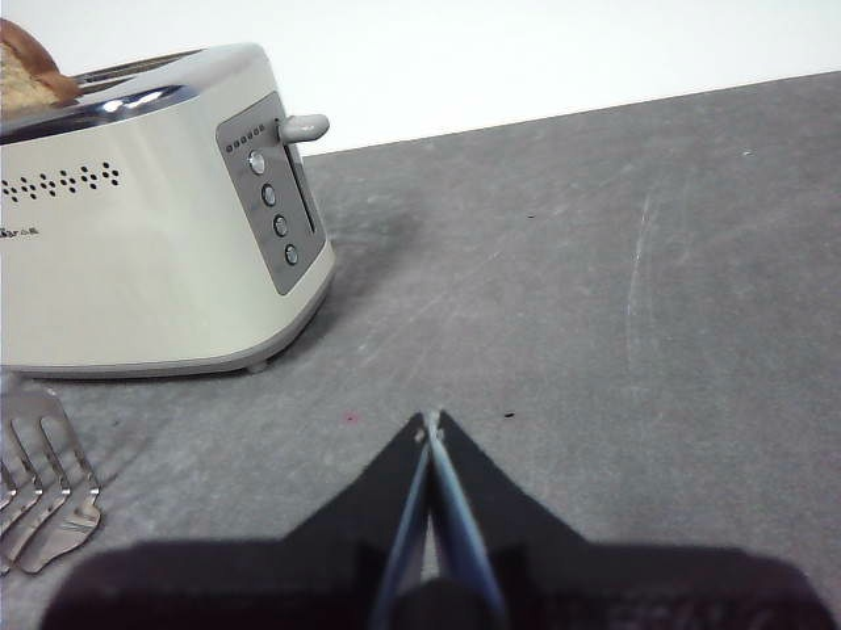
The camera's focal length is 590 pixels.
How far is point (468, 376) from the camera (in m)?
0.344
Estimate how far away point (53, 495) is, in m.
0.332
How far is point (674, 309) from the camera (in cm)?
35.5
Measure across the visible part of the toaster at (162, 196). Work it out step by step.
Physical span ≈ 20.3 cm
Opposite edges: (156, 58), (171, 374)
Span in the image = √((171 − 156)² + (374 − 58)²) = 316 px
